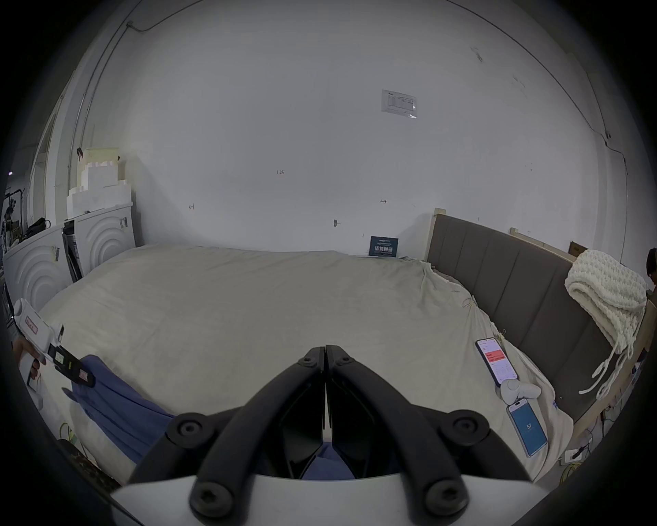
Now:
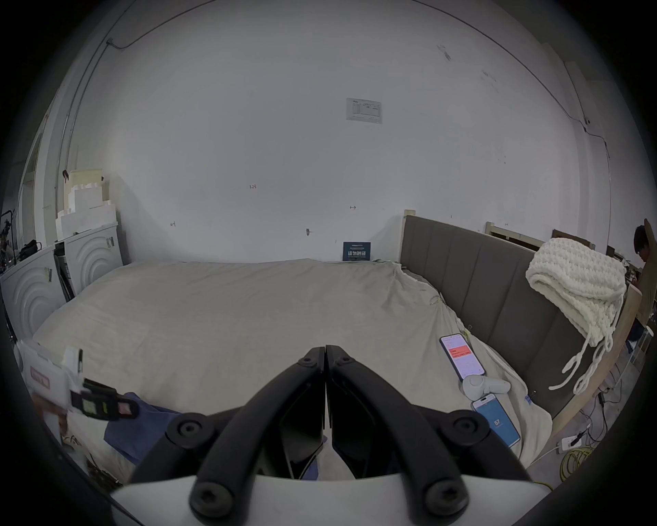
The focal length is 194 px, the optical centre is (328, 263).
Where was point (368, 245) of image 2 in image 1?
[395, 241]
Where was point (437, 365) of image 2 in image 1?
[476, 369]
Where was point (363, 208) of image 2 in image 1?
[393, 202]
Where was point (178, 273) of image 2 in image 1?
[196, 258]
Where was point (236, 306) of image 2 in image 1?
[261, 297]
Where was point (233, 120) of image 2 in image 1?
[262, 103]
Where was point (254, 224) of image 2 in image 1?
[279, 211]
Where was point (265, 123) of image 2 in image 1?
[296, 108]
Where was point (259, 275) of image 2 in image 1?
[284, 265]
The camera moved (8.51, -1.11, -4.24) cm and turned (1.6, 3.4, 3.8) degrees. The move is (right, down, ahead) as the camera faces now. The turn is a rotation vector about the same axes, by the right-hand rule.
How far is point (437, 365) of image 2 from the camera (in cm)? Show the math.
Match in image 1: (476, 369)
Lens distortion: too large to triangulate
Estimated depth ≈ 40.1 cm
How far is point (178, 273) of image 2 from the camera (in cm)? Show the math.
Match in image 1: (196, 258)
Lens distortion: too large to triangulate
Estimated depth ≈ 88.6 cm
